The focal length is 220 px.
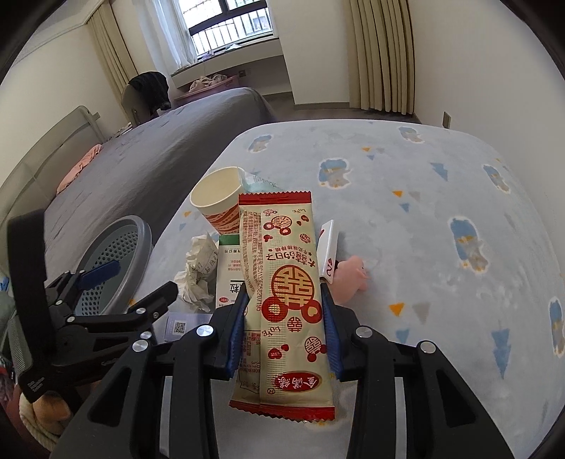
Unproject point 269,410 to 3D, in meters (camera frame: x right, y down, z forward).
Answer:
(-0.006, 0.072, 0.072)

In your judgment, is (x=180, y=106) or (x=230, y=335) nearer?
(x=230, y=335)

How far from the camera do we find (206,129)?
692 millimetres

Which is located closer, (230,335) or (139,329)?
(230,335)

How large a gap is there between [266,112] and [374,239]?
1.023 metres

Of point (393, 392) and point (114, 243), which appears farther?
point (114, 243)

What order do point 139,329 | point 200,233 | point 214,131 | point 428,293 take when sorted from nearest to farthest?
point 139,329 → point 428,293 → point 200,233 → point 214,131

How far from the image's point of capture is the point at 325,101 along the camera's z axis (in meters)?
1.606

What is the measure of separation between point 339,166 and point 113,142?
2.053 meters

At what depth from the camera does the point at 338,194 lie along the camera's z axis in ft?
0.989

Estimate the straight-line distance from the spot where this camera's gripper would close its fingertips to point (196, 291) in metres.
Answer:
0.109

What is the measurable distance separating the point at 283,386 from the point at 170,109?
2.285 meters

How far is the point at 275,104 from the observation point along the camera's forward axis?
1970 millimetres

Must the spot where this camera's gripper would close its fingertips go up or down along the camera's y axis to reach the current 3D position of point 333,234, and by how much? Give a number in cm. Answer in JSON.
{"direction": "up", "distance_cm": 4.4}

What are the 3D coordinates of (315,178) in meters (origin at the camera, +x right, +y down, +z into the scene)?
(0.051, -0.101, 0.334)

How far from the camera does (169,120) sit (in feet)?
2.783

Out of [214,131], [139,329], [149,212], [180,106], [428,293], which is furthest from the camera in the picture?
[180,106]

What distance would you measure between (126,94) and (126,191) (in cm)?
162.8

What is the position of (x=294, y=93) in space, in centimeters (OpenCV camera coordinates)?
(9.5, -132.7, 161.5)

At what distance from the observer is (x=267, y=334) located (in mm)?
89

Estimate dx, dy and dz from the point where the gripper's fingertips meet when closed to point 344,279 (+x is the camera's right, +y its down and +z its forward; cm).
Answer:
(5.4, -0.2, 6.0)

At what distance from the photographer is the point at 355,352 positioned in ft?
0.224

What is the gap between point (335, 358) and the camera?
7.1 cm

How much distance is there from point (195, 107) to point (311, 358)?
1.127 m

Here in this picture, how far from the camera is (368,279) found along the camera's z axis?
213 mm

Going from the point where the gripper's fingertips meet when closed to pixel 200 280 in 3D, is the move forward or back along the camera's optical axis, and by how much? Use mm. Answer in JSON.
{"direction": "forward", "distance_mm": 72}

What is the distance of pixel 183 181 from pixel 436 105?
135.4 centimetres
